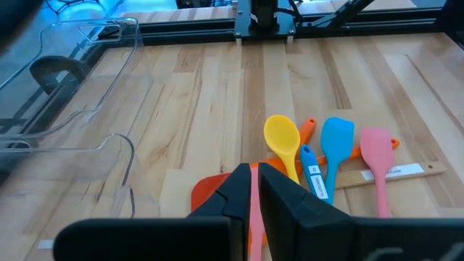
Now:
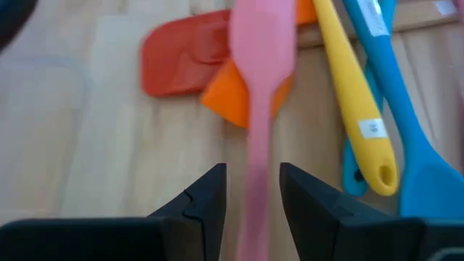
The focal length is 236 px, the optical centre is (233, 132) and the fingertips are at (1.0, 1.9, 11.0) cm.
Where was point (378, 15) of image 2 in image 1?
[321, 185]
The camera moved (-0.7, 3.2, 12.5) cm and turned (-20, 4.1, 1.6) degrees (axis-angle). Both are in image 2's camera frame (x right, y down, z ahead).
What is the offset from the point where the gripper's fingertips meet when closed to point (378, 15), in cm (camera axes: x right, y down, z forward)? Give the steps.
Same point in image 1: (321, 185)
Lens distortion: small
Corrected for the turn = (321, 185) rotated by (20, -4.1, -1.6) degrees = (301, 99)
Parallax in y = 99 - 15 = 84 px
Pixels from centre = 99 - 132 = -33 px
Depth = (focal length · move down - pixels from centre · move ahead) / parallax = (236 · 3.2 - (-33) · 12.5) / 84 = (755.2 - (-412.5)) / 84 = 1167.7 / 84 = 13.9 cm
Right of the camera ≈ 8.7 cm
Down from the camera ≈ -7.0 cm
Offset = (right, down, depth) - fingertips = (8.7, -7.0, 13.9) - (1.0, 1.9, 11.0) = (7.7, -8.9, 2.9) cm
Is that point where the fingertips would close? no
